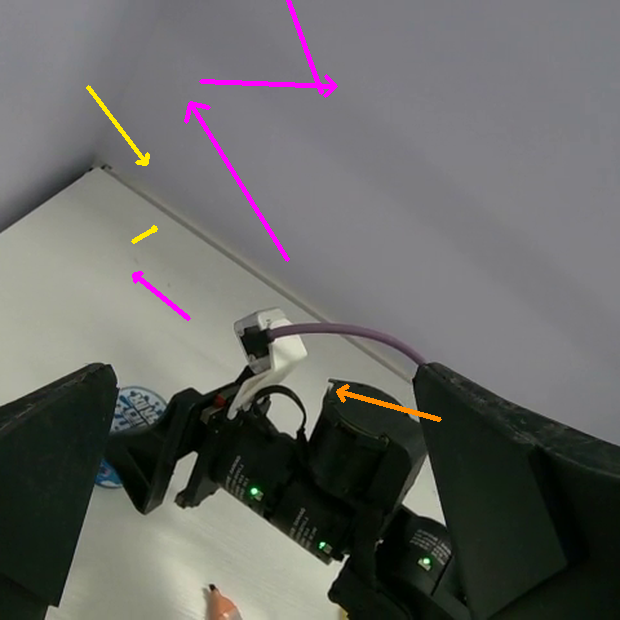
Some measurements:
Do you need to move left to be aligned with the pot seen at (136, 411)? Yep.
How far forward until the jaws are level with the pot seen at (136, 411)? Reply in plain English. Counting only the direction the gripper points, the pot seen at (136, 411) is ahead of the jaw tips by 16.3 centimeters.
